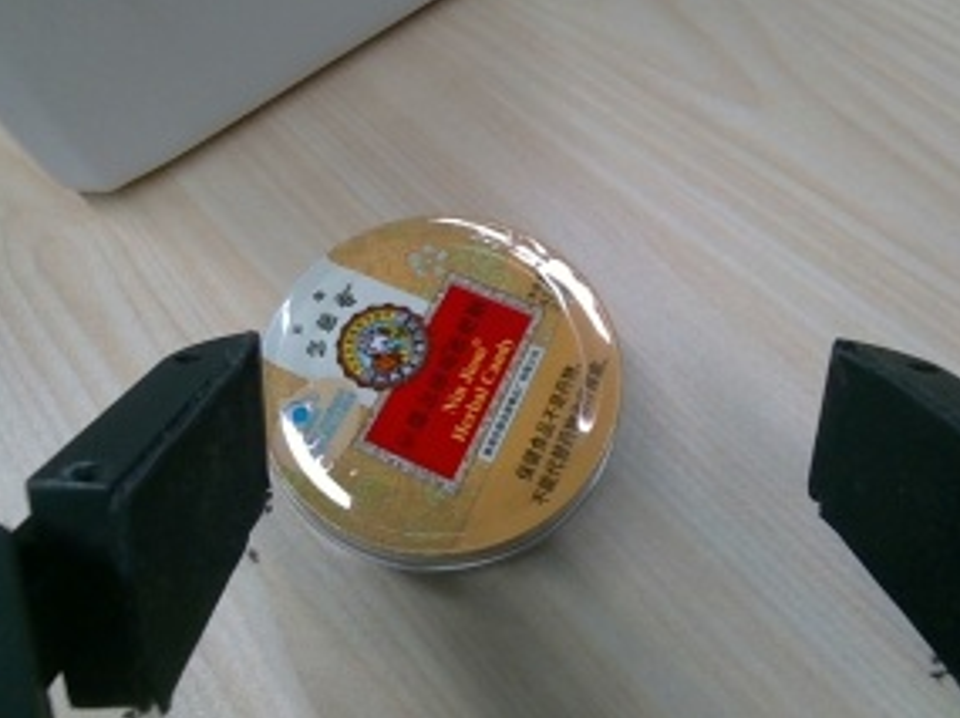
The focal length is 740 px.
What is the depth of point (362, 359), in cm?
14.0
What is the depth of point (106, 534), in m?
0.062
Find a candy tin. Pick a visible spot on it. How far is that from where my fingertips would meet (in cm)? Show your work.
Where the fingertips would meet: pixel (525, 362), depth ~ 11.2 cm
Candy tin: pixel (439, 385), depth ~ 13.7 cm
Ahead = object depth - fingertip depth = 13.7 - 11.2 = 2.5 cm
Right of the fingertips ~ -1.4 cm
Down from the fingertips ~ 0.6 cm
Straight-line distance = sqrt(ahead**2 + right**2 + down**2) = sqrt(2.5**2 + (-1.4)**2 + 0.6**2) = 2.9 cm
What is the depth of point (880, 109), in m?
0.201
